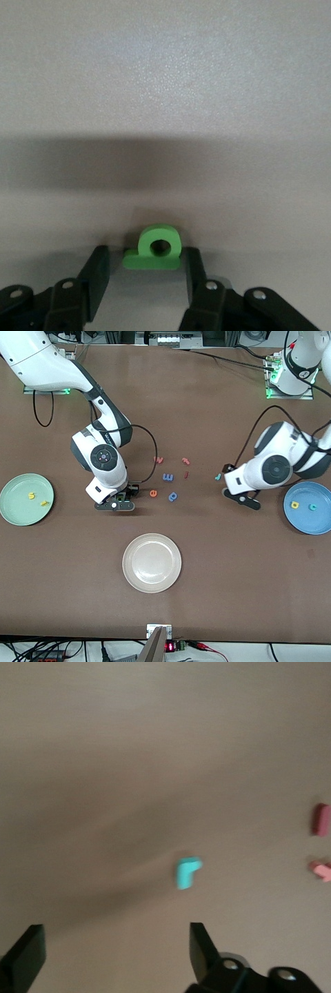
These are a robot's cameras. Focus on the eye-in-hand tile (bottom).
- remaining stroke from fingertips to the pink foam letters located at (x=327, y=871): 0.078 m.
- the pink foam letters located at (x=327, y=871) in-plane end effector correction: Right: 0.185 m and up: 0.018 m.
